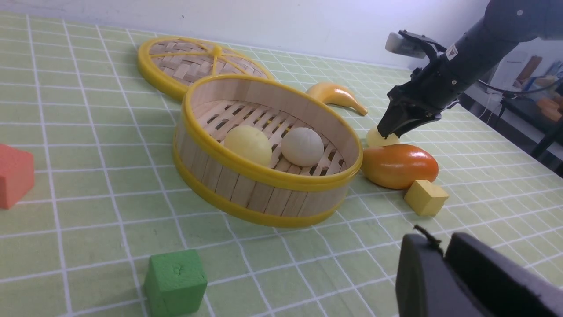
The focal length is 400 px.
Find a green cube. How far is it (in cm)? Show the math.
Location: (177, 278)
Edge pixels: (144, 289), (206, 279)
Apparent size = sqrt((206 - 144)**2 + (289 - 279)**2) = 63 px
Real size ~ 4.8 cm
Distance = focal length * real size / apparent size = 400 * 4.8 / 63 = 30.5 cm
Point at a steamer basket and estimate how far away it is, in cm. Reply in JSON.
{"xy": [284, 195], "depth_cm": 38.8}
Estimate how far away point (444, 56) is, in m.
0.501
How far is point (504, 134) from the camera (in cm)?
120.0
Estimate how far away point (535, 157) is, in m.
1.024
